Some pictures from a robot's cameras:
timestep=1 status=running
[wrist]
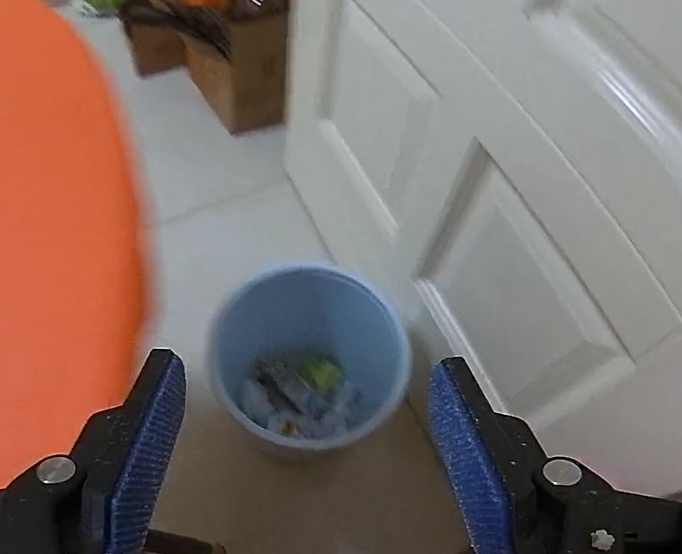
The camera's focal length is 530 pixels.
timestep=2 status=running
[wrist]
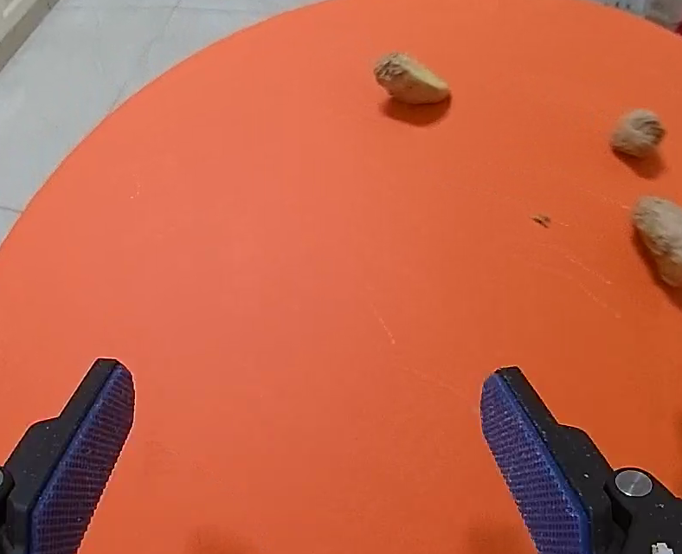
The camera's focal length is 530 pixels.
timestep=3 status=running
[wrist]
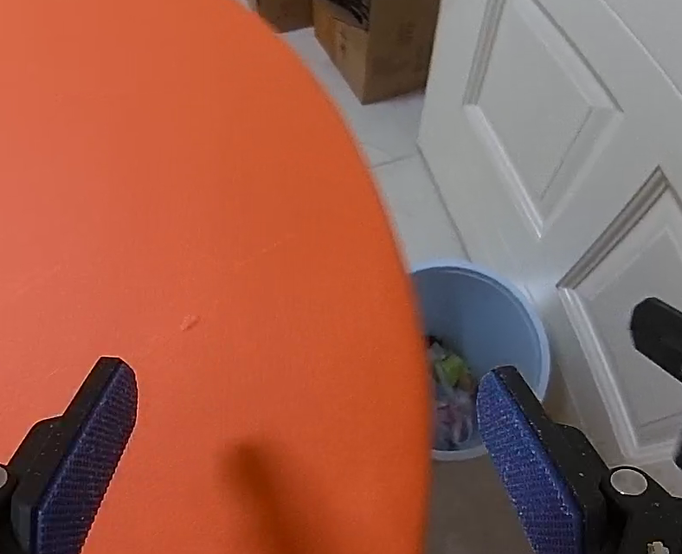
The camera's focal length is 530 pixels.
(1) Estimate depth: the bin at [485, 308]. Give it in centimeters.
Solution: Roughly 68.3 cm
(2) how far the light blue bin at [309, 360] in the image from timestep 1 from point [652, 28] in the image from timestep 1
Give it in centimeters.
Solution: Roughly 73.1 cm
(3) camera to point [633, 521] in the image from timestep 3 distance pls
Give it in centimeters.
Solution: Roughly 7.1 cm
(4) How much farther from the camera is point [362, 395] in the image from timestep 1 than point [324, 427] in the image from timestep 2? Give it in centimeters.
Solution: 61.9 cm
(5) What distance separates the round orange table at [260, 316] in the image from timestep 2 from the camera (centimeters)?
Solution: Roughly 23.9 cm
